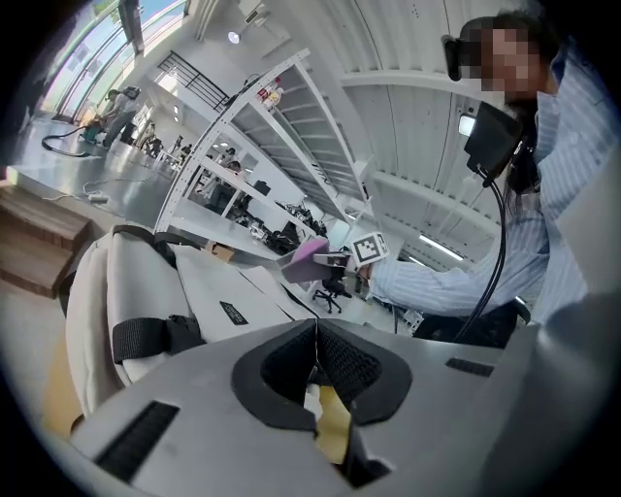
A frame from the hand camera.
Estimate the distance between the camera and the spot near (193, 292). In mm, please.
157 millimetres
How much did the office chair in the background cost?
Can't tell from the photo
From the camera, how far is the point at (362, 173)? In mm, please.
2414 millimetres
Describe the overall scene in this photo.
A fisheye view shows a bright, spacious indoor workspace with a white ribbed ceiling, large windows and people in the background. A person in a striped shirt wearing a head-mounted device stands on the right, reaching toward the middle. In front are a light-coloured fabric item with black straps and buckles and the grey gripper with dark pads at the bottom.
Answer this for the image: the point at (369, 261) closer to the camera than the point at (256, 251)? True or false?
true
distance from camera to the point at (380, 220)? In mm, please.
4451 millimetres
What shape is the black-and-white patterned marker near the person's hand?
Square
